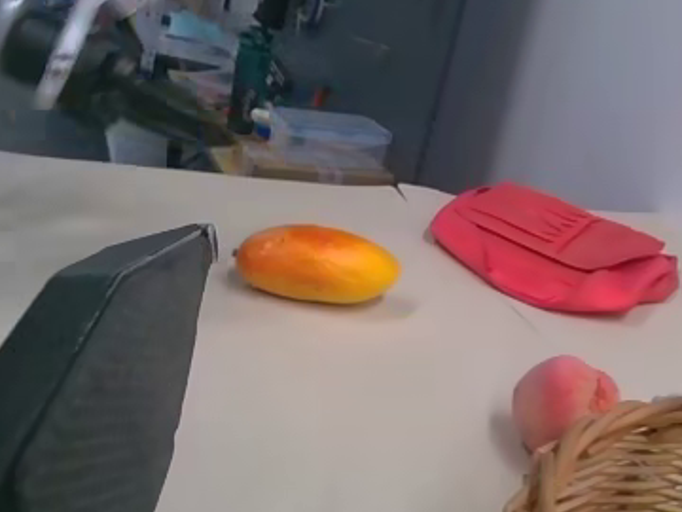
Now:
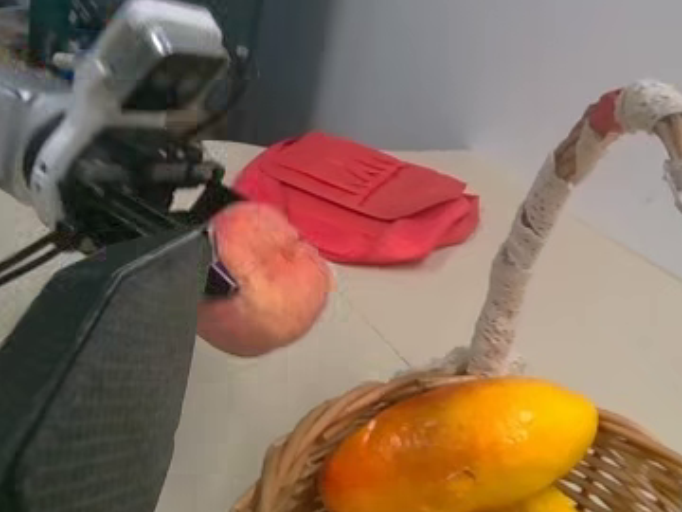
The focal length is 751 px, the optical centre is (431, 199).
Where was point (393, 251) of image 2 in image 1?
[594, 300]
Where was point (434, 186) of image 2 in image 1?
[631, 242]
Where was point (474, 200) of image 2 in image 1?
[672, 260]
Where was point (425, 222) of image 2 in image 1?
[625, 276]
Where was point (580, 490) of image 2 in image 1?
out of view
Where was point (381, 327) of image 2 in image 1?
hidden
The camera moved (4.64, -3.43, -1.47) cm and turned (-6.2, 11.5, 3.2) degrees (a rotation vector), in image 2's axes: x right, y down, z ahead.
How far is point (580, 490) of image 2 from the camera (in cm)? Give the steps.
Match in image 1: out of view, so can't triangulate
Estimated depth ~ 32.8 cm
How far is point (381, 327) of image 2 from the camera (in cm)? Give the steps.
Match in image 1: hidden, so can't triangulate
Estimated depth ~ 55.7 cm
